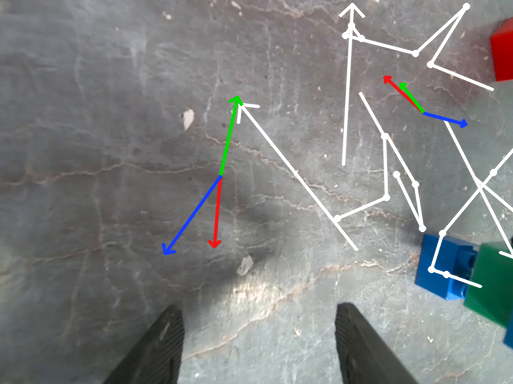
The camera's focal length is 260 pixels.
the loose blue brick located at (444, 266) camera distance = 6.3 inches
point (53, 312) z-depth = 3.2 inches
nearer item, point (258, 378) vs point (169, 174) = point (169, 174)
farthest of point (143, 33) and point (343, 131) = point (343, 131)
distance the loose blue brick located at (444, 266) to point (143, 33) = 7.6 inches
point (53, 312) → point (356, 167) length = 5.2 inches
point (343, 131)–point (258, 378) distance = 4.5 inches
